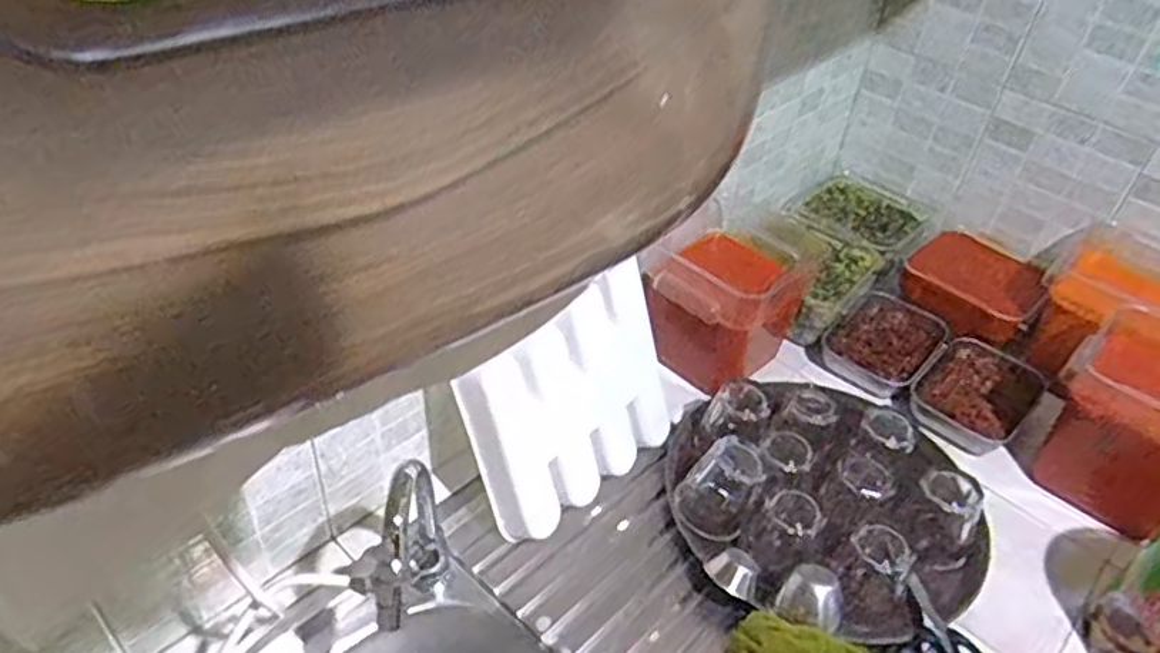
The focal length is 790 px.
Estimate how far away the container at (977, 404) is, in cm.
102.2
